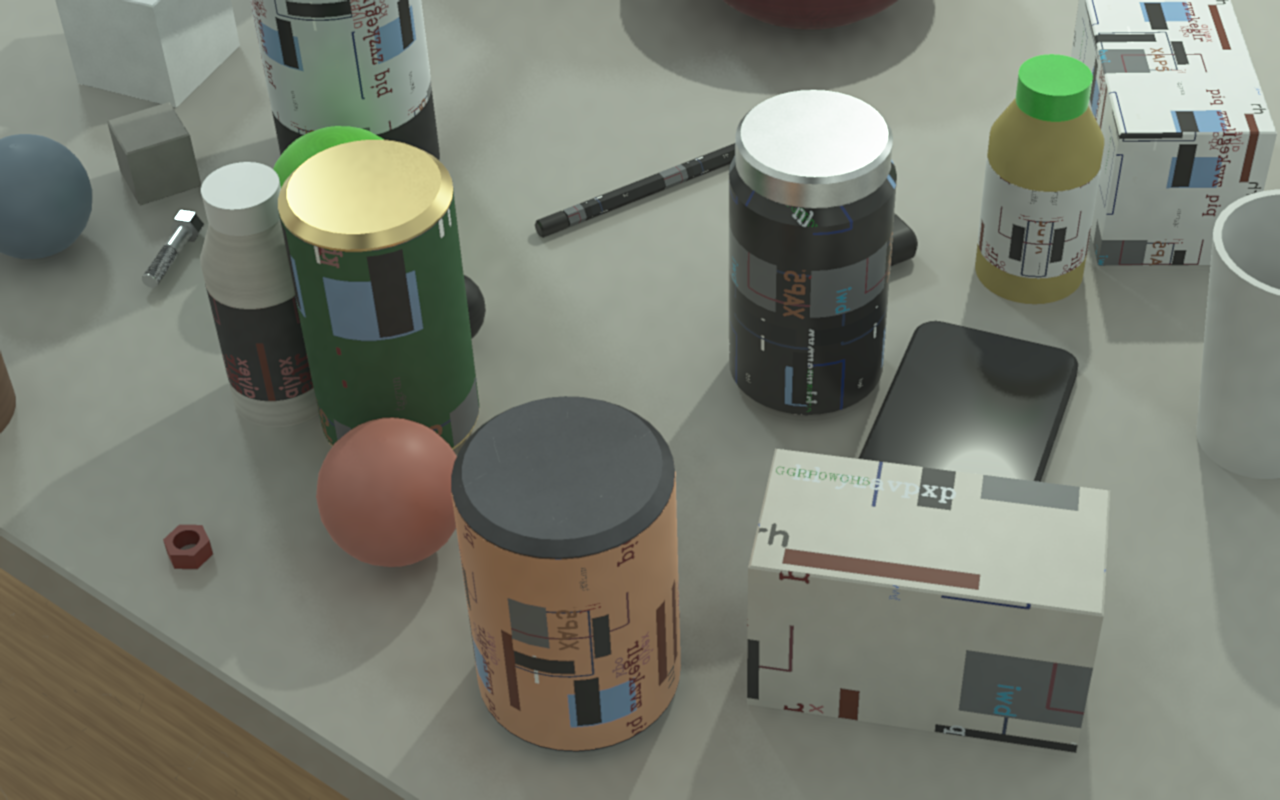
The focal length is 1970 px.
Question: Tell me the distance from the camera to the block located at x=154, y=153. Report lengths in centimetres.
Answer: about 92.0cm

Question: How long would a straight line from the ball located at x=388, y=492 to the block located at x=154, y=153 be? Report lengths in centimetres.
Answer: about 28.1cm

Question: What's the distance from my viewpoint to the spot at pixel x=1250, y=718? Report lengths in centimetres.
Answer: about 69.8cm

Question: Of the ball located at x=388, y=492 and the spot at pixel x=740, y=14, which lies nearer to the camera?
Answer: the ball located at x=388, y=492

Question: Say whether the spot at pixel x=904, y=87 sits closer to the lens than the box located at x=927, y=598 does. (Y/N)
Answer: N

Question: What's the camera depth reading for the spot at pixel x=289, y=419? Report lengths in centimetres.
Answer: about 81.9cm

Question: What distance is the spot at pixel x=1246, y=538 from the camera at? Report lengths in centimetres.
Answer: about 76.0cm

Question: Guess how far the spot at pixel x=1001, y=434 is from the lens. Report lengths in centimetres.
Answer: about 79.3cm

